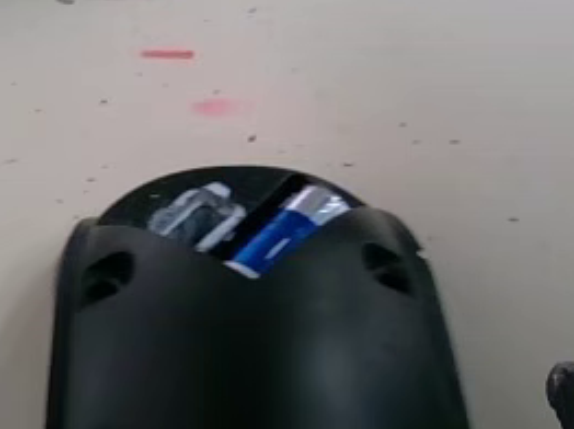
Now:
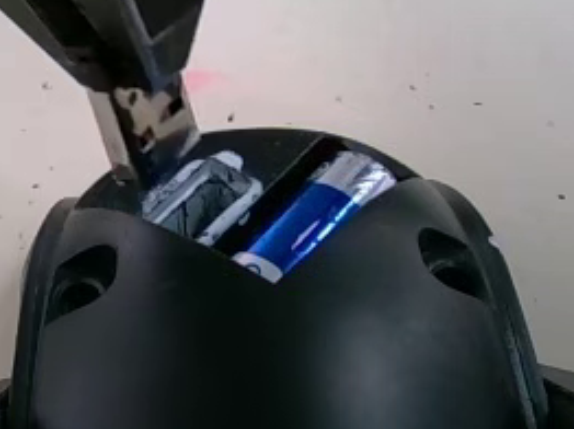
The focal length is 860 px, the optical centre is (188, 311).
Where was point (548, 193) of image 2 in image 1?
[501, 216]
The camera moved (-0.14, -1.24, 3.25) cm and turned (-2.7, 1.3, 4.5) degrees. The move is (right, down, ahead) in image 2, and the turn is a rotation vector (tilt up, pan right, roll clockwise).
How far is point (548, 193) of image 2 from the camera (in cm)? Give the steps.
Match in image 1: (501, 216)
Lens distortion: small
Corrected for the turn = (501, 216) rotated by (2.7, -1.3, -4.5) degrees = (471, 152)
Disparity in x = 471 - 548 = -77 px
Pixels from centre = 471 - 188 = 283 px
Depth = (focal length * move right - pixels from centre * move ahead) / disparity = (860 * (-0.14) - 283 * 3.25) / (-77) = (-120.4 - 919.75) / (-77) = -1040.15 / (-77) = 13.5 cm
